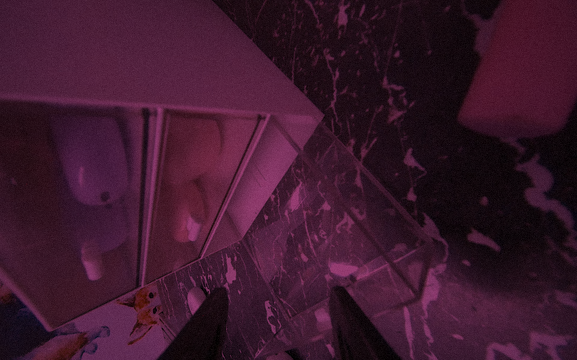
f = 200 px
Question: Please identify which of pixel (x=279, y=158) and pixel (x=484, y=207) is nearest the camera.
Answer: pixel (x=484, y=207)

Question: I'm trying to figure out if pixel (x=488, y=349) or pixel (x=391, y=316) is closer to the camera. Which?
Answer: pixel (x=488, y=349)

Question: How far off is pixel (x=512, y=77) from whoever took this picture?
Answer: 6 centimeters

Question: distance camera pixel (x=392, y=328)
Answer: 13 centimeters

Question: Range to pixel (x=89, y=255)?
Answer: 10 centimeters

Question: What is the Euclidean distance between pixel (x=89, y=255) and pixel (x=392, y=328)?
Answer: 17 centimeters

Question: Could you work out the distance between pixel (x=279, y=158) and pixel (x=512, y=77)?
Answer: 12 centimeters

